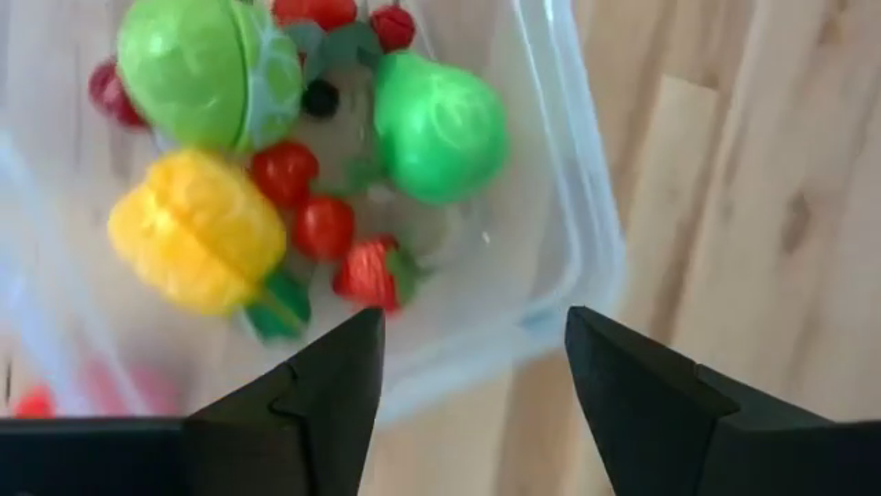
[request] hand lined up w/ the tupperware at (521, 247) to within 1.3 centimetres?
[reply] No.
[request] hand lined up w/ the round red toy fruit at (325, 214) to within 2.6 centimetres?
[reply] No.
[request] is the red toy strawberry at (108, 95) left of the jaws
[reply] Yes.
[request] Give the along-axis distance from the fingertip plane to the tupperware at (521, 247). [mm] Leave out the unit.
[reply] 102
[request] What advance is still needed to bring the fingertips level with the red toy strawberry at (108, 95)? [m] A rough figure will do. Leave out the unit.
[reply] 0.06
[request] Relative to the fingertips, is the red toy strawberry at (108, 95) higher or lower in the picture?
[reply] Higher.
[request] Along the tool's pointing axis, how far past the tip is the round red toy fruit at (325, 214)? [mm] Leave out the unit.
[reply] 61
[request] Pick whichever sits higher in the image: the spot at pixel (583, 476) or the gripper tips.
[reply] The gripper tips.
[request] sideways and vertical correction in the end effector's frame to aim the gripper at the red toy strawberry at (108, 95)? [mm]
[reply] left by 123 and up by 54
